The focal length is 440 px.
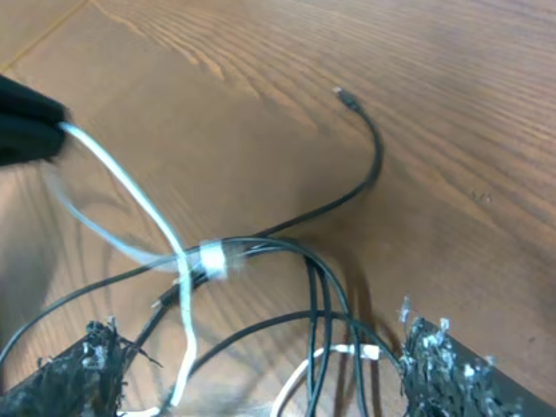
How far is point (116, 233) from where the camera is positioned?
43.4 centimetres

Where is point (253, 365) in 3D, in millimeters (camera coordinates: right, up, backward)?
(-18, -112, -308)

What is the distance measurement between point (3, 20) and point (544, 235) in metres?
0.900

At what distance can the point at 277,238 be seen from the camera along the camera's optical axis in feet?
1.169

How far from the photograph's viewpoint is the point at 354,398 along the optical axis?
27.3 cm

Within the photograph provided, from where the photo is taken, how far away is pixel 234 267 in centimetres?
35.9

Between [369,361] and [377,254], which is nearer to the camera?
[369,361]

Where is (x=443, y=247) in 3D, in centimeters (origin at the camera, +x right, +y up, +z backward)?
(11.3, -2.7, -30.5)

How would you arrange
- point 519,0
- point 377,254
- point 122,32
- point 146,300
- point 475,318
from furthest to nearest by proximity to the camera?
point 122,32 → point 519,0 → point 146,300 → point 377,254 → point 475,318

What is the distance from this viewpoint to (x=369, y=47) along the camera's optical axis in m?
0.442

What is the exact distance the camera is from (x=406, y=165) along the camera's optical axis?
35.2cm

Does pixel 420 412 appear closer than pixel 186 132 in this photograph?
Yes

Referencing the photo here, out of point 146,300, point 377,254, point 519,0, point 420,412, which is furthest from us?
point 519,0

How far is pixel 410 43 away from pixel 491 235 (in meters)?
0.218

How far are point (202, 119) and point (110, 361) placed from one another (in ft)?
1.372

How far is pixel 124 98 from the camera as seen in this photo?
56.9cm

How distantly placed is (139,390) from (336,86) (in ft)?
1.067

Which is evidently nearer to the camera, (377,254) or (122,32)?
(377,254)

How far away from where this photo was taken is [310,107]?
42.7 cm

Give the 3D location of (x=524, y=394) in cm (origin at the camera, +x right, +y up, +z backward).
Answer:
(3.6, -2.7, -6.5)

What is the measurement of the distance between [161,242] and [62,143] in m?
0.245

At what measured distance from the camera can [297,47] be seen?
48.7 centimetres

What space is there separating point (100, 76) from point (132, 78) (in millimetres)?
75
